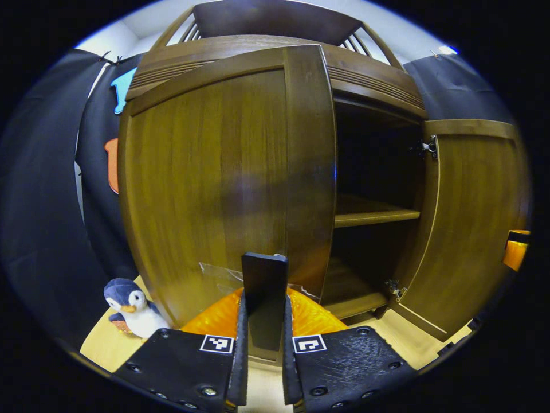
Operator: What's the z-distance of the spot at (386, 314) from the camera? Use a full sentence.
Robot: In this image, the depth of the spot at (386, 314) is roughly 389 millimeters.
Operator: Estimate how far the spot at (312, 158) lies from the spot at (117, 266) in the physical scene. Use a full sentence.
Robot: The distance of the spot at (117, 266) from the spot at (312, 158) is about 954 millimeters.
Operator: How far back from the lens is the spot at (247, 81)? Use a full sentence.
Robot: The z-distance from the camera to the spot at (247, 81) is 115 millimeters.
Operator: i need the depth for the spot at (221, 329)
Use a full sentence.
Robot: Looking through the camera, the spot at (221, 329) is about 75 millimeters away.
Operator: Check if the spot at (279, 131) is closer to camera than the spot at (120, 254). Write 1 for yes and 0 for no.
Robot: 1
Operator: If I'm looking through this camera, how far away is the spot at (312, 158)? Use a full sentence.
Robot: From where the picture was taken, the spot at (312, 158) is about 121 millimeters away.
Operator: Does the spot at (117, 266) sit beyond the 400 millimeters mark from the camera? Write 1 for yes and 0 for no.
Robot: 1
